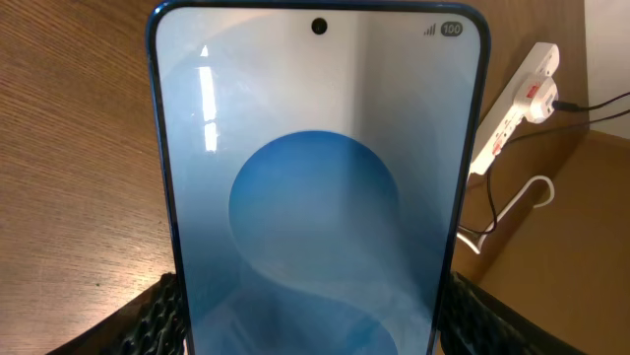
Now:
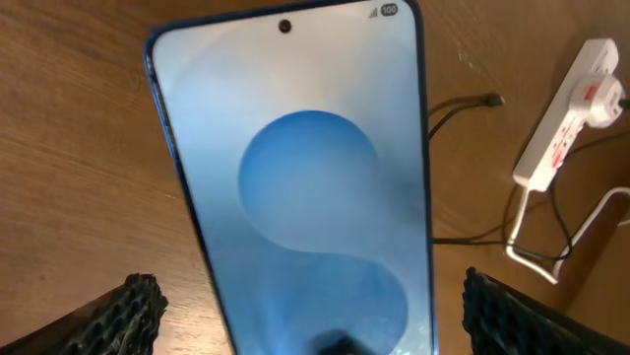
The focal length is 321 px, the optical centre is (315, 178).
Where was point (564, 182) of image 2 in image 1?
[498, 167]
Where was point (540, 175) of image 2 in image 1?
[482, 160]
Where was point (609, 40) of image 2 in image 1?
[554, 46]
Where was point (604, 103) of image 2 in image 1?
[542, 102]
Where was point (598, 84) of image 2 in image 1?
[540, 84]
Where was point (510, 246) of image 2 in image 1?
hidden
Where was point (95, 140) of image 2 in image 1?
[65, 88]
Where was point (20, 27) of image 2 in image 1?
out of view
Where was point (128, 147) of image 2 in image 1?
[100, 99]
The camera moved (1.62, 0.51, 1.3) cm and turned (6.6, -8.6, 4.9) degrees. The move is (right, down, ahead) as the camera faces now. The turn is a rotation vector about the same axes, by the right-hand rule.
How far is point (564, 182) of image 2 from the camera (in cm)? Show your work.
Match in image 1: (498, 167)
Lens distortion: small
Without the rotation = (498, 167) rotated by (-6.6, 8.6, -4.9) degrees = (568, 185)
Shift in x = 568 - 564 = 4 px, too small to triangulate
Estimated depth ≈ 51.1 cm
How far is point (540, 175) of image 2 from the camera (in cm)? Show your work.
Match in image 1: (482, 160)
Lens distortion: small
Without the rotation = (482, 160) rotated by (-6.6, 8.6, -4.9) degrees = (548, 179)
Shift in x = 548 - 540 = 8 px, too small to triangulate
Estimated depth ≈ 41.9 cm
